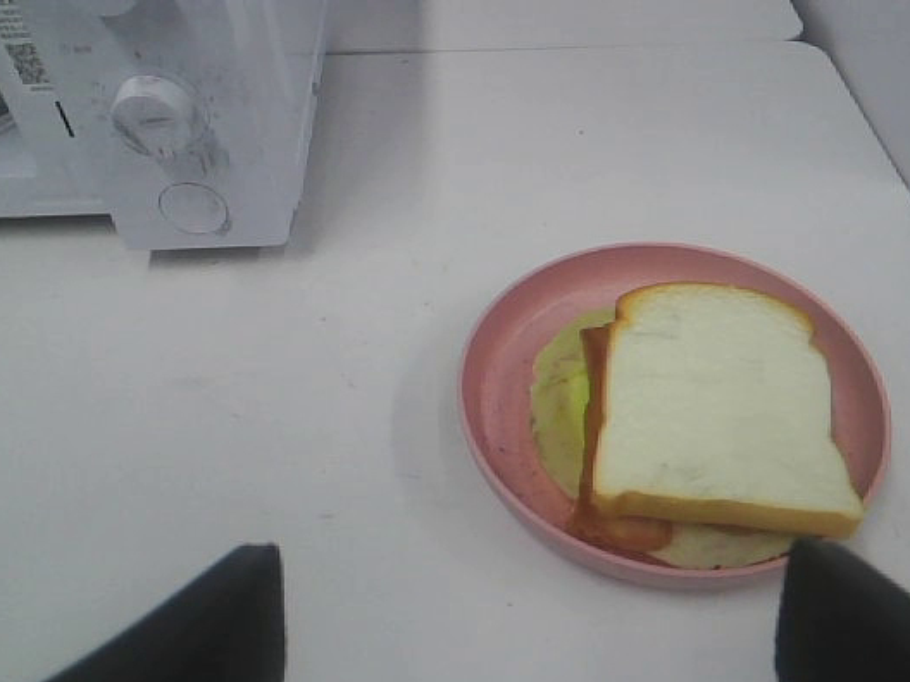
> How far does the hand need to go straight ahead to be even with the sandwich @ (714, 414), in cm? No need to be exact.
25 cm.
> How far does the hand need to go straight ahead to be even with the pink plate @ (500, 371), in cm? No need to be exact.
32 cm.
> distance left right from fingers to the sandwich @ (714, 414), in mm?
Right 86 mm.
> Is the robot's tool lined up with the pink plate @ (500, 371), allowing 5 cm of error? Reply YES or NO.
NO.
